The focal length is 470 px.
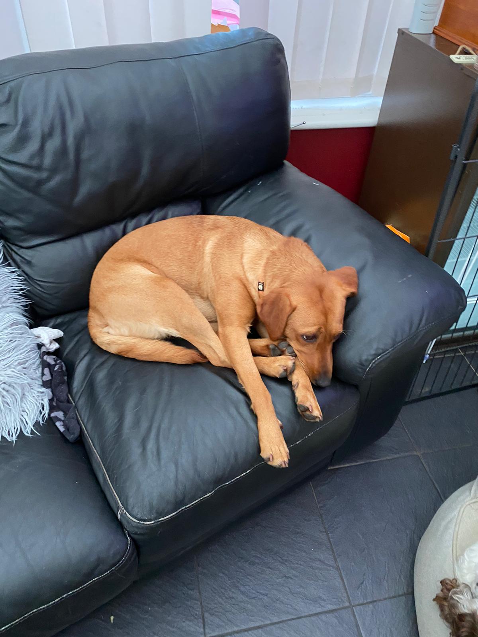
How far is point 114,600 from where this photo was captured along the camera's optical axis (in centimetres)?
155

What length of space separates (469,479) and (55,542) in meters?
1.60

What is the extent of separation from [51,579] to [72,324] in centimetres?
92

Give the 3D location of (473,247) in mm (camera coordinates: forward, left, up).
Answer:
(1919, -958, 290)

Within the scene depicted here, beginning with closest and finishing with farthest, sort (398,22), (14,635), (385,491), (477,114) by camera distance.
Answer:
(14,635), (477,114), (385,491), (398,22)

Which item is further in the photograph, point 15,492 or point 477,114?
point 477,114

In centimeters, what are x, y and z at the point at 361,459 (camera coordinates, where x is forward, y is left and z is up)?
(197, -51, -59)

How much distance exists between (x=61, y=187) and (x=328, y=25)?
1.62 metres

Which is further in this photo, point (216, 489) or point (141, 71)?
point (141, 71)

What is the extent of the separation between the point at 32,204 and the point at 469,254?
1.79 metres

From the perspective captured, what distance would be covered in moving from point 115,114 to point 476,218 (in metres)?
1.52

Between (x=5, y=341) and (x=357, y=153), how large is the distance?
2.05 m

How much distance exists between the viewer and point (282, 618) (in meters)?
1.53

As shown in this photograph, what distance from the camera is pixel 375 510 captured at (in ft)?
5.92

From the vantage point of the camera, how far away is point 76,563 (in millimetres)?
1128

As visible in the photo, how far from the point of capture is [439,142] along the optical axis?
1.91 metres

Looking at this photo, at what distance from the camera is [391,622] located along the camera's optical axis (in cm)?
153

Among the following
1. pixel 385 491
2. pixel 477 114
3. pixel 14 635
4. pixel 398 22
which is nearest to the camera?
pixel 14 635

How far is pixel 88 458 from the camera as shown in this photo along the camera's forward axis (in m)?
1.39

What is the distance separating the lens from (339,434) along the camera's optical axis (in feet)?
4.91

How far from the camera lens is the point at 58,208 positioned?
163cm

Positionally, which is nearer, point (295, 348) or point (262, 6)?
point (295, 348)

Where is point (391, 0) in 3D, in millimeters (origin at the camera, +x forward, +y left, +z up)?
(2307, -749, 1562)
